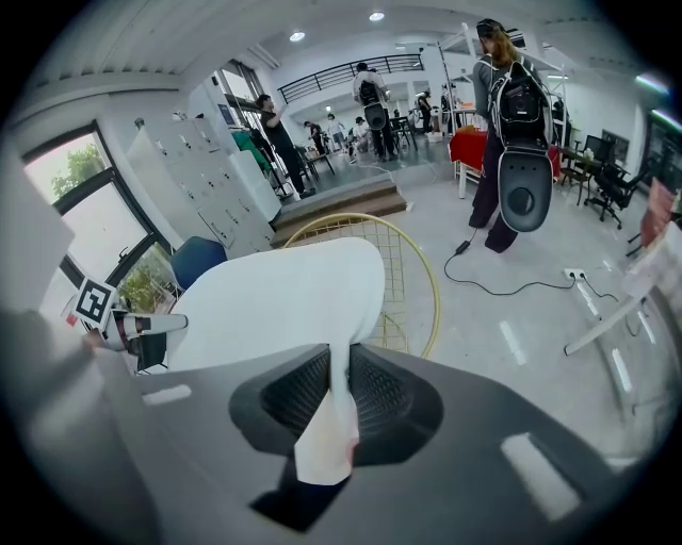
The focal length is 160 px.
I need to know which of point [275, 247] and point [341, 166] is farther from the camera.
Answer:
Point [341, 166]
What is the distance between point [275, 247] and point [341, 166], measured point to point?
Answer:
2.35 m
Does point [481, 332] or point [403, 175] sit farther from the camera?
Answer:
Point [403, 175]
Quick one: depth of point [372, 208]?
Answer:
1.78 m
